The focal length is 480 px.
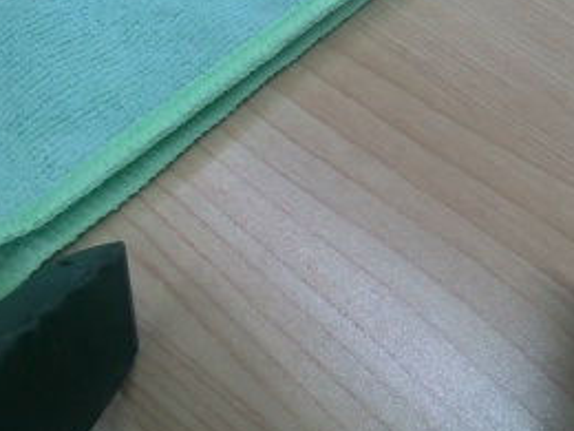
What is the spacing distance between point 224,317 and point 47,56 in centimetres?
8.2

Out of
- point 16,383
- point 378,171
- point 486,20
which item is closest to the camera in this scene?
point 16,383

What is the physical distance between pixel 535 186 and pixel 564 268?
2.1 cm

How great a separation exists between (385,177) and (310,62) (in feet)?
0.135

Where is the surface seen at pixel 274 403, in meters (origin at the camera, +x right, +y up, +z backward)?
(-0.002, -0.036, -0.092)

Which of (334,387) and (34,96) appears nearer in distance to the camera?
(334,387)

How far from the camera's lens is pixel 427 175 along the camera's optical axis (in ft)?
0.370

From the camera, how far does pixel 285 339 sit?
0.097 metres

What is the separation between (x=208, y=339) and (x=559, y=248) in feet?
0.258

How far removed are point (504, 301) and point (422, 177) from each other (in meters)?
0.034

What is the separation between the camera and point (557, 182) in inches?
4.30

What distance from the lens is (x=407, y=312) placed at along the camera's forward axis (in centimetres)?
9.8

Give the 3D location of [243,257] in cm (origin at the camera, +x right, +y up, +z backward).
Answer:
(-0.9, -0.9, -10.7)

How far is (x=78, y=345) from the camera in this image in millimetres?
69

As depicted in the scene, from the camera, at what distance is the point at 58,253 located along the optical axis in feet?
0.365

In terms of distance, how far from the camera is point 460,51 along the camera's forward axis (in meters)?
0.130

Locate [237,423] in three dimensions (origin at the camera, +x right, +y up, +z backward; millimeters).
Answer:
(-9, -40, -91)

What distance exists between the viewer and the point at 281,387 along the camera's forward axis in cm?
9.3

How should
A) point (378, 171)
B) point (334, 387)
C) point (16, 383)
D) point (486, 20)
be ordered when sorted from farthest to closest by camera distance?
point (486, 20)
point (378, 171)
point (334, 387)
point (16, 383)

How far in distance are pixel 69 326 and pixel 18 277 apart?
48mm

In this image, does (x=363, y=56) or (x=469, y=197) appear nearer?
(x=469, y=197)

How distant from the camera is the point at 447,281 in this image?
0.100 meters

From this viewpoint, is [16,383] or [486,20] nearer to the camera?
[16,383]
